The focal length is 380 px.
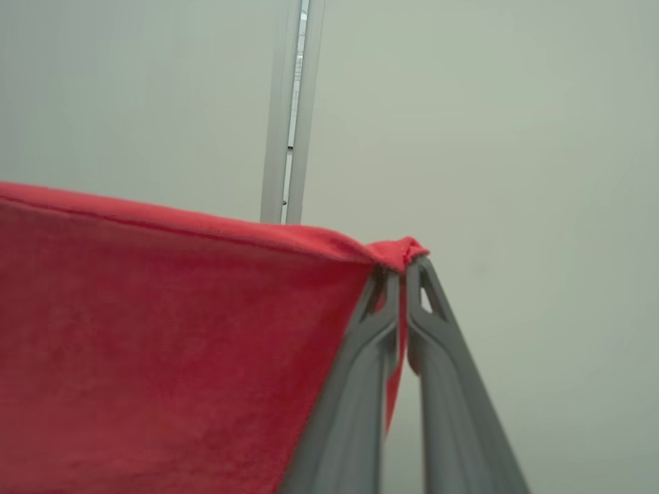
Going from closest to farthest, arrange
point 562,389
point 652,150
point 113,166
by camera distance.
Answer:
point 652,150 → point 562,389 → point 113,166

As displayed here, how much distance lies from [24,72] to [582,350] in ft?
4.00

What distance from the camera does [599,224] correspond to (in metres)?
0.63

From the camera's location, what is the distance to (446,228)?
0.70 meters

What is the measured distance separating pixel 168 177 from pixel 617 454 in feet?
3.52

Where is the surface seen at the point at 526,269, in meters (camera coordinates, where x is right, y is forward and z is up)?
(0.379, 0.678, -0.046)

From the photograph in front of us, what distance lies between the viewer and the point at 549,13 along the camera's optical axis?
585 millimetres

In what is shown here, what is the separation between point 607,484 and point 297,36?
43.40 inches

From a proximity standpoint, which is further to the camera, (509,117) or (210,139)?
(210,139)

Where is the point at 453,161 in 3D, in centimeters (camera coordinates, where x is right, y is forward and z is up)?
(23.1, 67.0, 15.8)

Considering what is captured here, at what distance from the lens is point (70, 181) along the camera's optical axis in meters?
0.81

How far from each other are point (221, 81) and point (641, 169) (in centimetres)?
78.8

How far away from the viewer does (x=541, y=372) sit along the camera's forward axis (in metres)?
0.71

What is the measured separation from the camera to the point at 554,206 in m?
0.65

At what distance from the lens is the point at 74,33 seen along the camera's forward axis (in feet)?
2.48

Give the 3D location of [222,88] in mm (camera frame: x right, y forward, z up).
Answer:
(-194, 722, 293)

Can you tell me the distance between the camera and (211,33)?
0.71 metres

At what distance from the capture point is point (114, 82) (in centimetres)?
75.9

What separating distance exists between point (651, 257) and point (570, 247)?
157 millimetres

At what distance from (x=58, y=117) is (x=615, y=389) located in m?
1.23

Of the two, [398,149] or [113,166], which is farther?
[113,166]

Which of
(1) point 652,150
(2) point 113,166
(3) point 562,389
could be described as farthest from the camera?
(2) point 113,166
